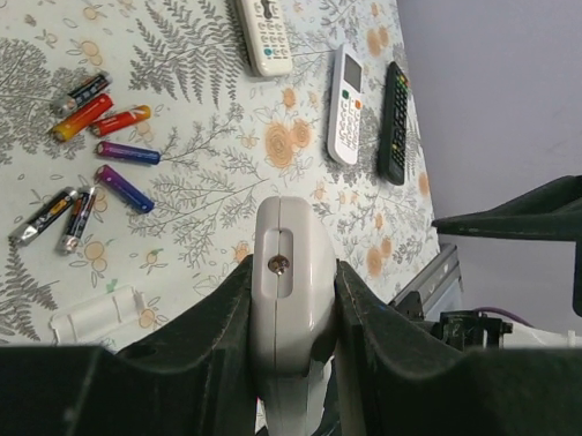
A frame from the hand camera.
The distance from the camera to point (367, 428) is 64 mm.
In the real scene, point (367, 428) and point (424, 293) are separated by 669 mm, point to point.
Point (416, 42) sits 748 mm from the camera.
The distance between the lens and point (557, 263) is 723 mm.
Point (424, 293) lies at roughly 698 mm from the camera.
Comparing how far point (476, 257) and point (170, 341) are from the camera, the farther is point (476, 257).
The real-world distance between point (170, 341) and point (416, 42) is approximately 775 mm.
Point (351, 68) and point (557, 263) are 482 mm apart.
